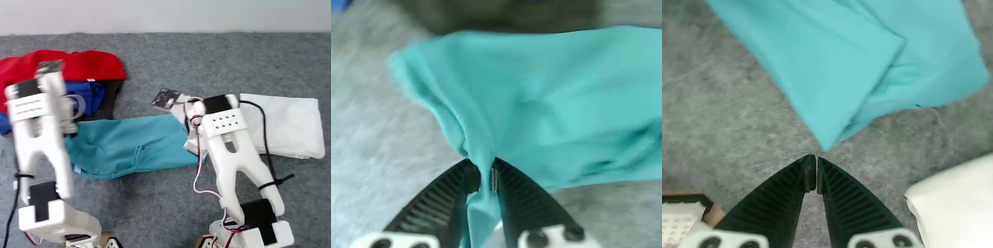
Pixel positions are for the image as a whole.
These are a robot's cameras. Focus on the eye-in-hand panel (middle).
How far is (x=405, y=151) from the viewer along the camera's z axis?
0.221 m

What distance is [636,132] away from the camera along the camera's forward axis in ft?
0.601

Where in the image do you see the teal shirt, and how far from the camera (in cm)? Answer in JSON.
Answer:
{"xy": [548, 103], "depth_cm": 17.6}

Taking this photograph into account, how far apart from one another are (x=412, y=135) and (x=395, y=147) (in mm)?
22

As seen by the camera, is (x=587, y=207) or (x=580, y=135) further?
(x=587, y=207)

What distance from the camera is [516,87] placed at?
171 mm

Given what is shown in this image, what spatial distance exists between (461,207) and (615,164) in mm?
139

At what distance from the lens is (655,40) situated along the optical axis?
16.6 cm

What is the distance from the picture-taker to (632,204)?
0.816 ft

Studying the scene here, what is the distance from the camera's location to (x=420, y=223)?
84mm

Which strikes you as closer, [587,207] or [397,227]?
[397,227]

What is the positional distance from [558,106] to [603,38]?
55 millimetres

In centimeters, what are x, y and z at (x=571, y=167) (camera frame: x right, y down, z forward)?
(6.3, 3.6, 18.5)

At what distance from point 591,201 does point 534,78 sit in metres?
0.156

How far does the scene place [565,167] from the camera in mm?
185

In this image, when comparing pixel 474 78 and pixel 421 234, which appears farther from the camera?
pixel 474 78

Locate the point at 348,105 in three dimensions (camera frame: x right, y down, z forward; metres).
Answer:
(-0.120, -0.014, 0.198)

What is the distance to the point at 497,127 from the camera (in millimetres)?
169
